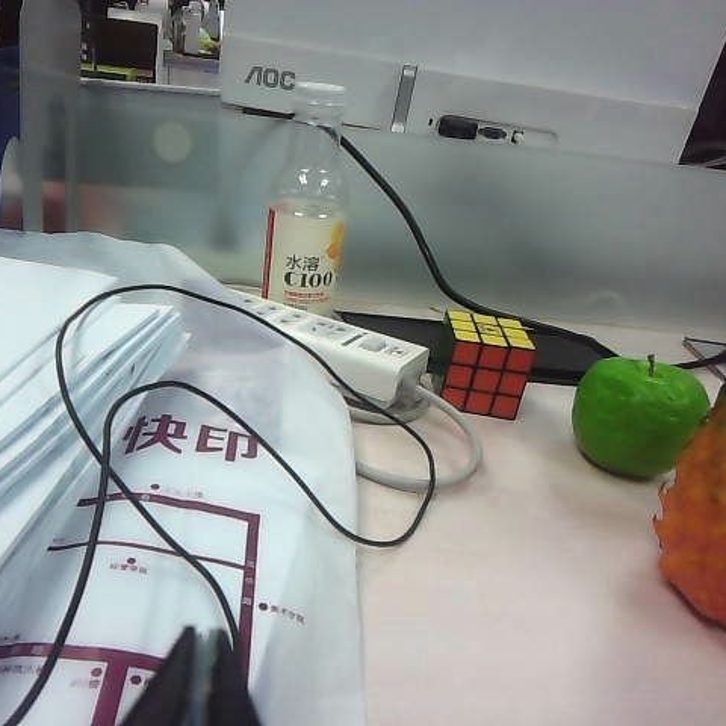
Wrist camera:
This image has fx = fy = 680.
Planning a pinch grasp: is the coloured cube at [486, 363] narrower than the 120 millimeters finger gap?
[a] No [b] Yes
[b] Yes
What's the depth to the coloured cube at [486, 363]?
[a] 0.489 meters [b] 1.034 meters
[a] 0.489 meters
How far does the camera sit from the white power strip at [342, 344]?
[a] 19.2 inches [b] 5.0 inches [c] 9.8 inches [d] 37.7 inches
[a] 19.2 inches
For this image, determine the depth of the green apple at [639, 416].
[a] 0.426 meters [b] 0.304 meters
[a] 0.426 meters
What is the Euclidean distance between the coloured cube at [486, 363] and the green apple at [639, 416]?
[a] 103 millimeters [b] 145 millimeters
[a] 103 millimeters
